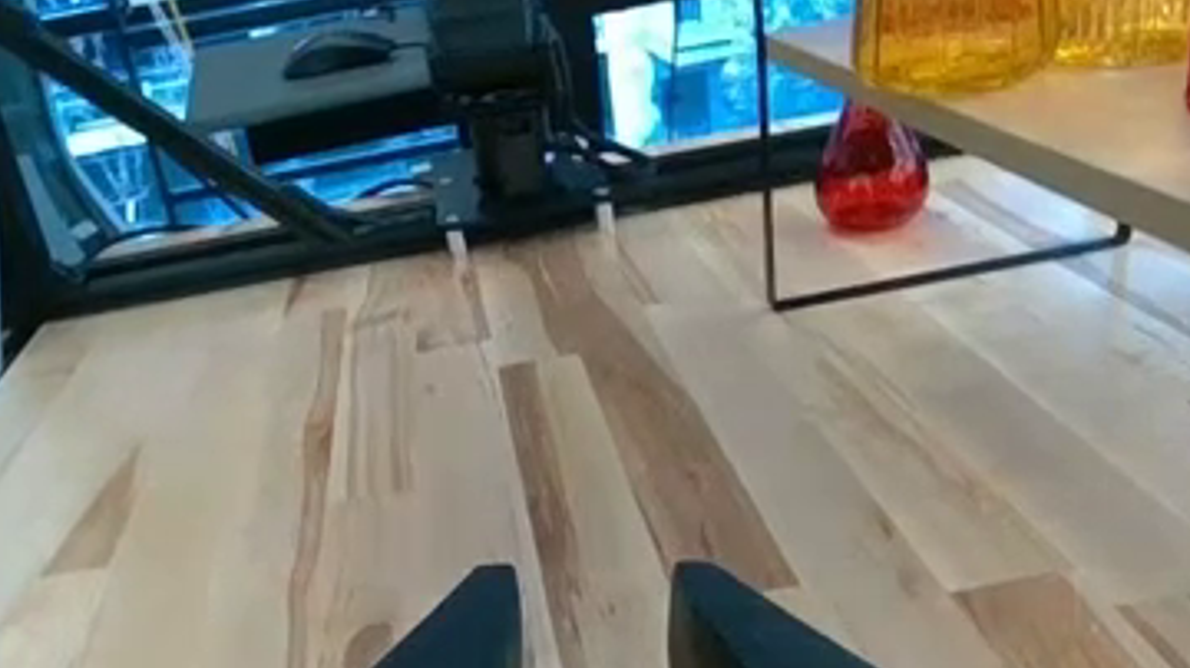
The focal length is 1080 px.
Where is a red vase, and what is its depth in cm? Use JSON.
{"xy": [874, 170], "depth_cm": 66.0}
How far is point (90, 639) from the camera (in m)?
0.419
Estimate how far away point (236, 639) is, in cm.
40.4
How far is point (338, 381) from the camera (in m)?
0.600
